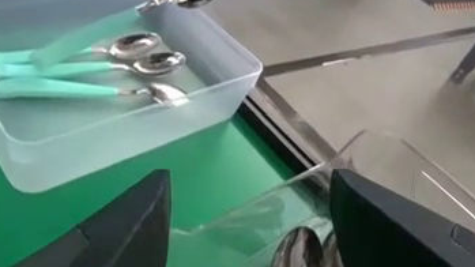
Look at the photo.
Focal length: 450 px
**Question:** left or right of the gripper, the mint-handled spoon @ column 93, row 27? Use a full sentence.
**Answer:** In this image, the mint-handled spoon @ column 93, row 27 sits on the gripper's left.

